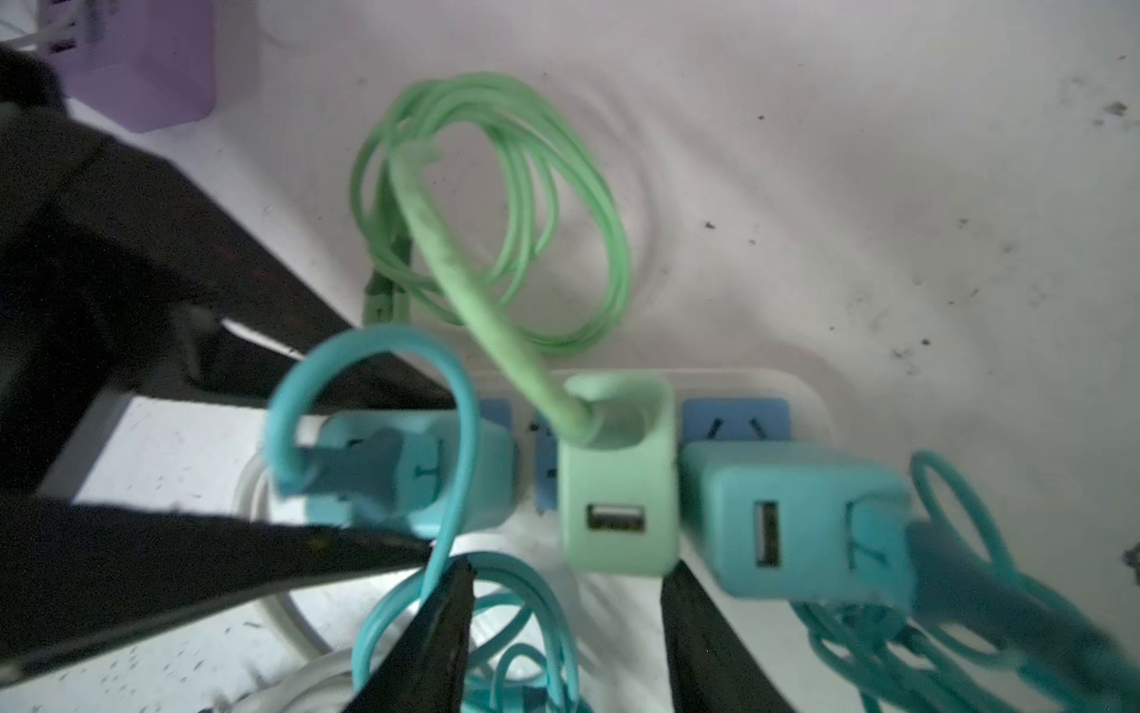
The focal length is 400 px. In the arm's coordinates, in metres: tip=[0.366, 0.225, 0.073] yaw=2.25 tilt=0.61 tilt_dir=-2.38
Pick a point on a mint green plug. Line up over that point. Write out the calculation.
Mint green plug: pixel (619, 508)
Going straight down, the gripper lands at: (578, 514)
Gap right in the picture ≈ 0.011 m
Gap up in the picture ≈ 0.019 m
Picture right, in the arm's axes = (cos(yaw), sin(yaw)) = (cos(2.25), sin(2.25)) = (-0.628, 0.778)
Picture up, in the arm's axes = (-sin(yaw), cos(yaw)) = (-0.778, -0.628)
Move = gap right × picture right + gap up × picture up = 0.011 × (-0.628, 0.778) + 0.019 × (-0.778, -0.628) = (-0.022, -0.003) m
Target = tip + move = (0.366, 0.225) + (-0.022, -0.003) = (0.344, 0.222) m
Distance to move = √((-0.022)² + (-0.003)²) = 0.022 m
Lined up before moving (within 0.02 m)? 0.022 ≥ 0.02, so no
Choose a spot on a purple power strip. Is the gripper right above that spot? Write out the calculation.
Purple power strip: pixel (132, 55)
Going straight down, the gripper lands at: (578, 514)
Gap right in the picture ≈ -0.179 m
Gap up in the picture ≈ 0.169 m
Picture right, in the arm's axes = (cos(yaw), sin(yaw)) = (cos(2.25), sin(2.25)) = (-0.628, 0.778)
Picture up, in the arm's axes = (-sin(yaw), cos(yaw)) = (-0.778, -0.628)
Move = gap right × picture right + gap up × picture up = -0.179 × (-0.628, 0.778) + 0.169 × (-0.778, -0.628) = (-0.019, -0.245) m
Target = tip + move = (0.366, 0.225) + (-0.019, -0.245) = (0.347, -0.020) m
Distance to move = √((-0.019)² + (-0.245)²) = 0.246 m
Lined up (within 0.02 m)? 0.246 ≥ 0.02, so no
